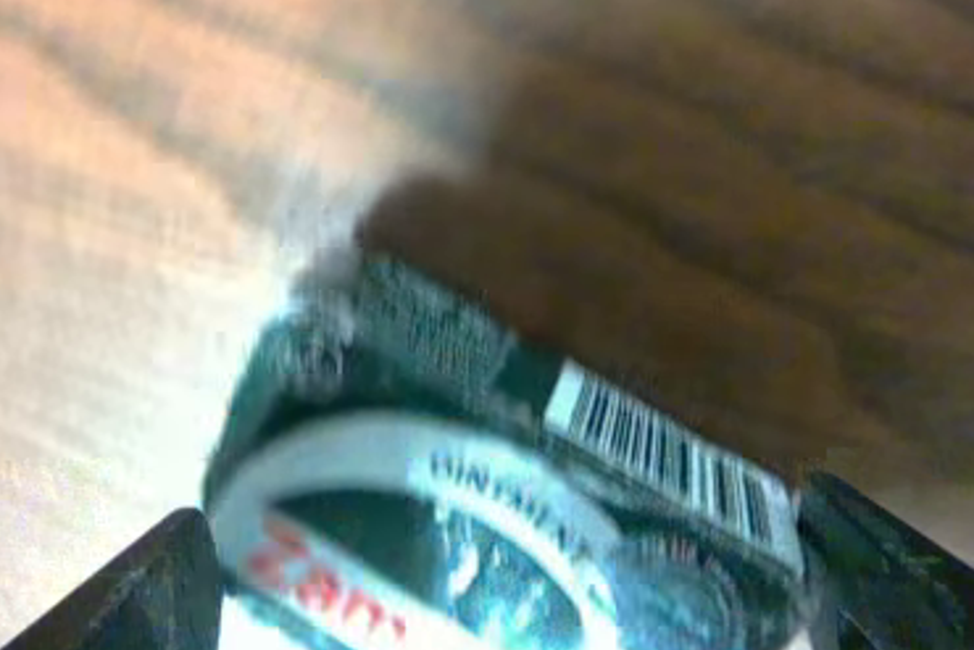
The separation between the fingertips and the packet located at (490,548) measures 1.3 centimeters.
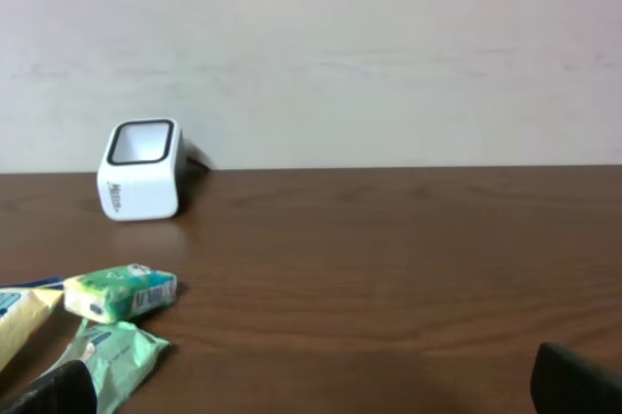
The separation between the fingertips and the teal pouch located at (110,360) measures 22.9 centimeters.
